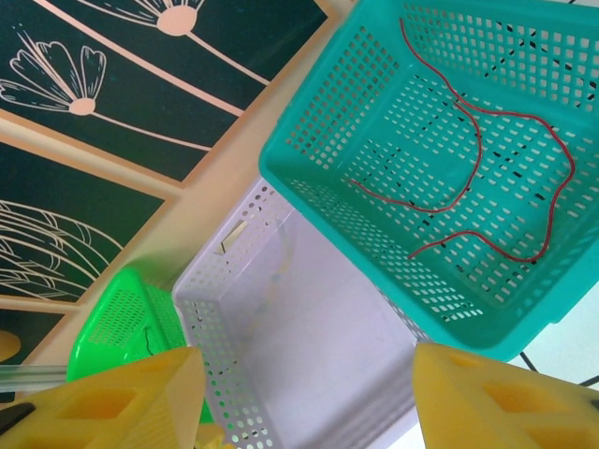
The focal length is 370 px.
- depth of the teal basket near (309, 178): 490 millimeters
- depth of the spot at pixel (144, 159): 508 millimeters
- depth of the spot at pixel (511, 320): 273 millimeters
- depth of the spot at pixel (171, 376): 74 millimeters
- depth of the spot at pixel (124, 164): 503 millimeters
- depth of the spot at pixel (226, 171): 577 millimeters
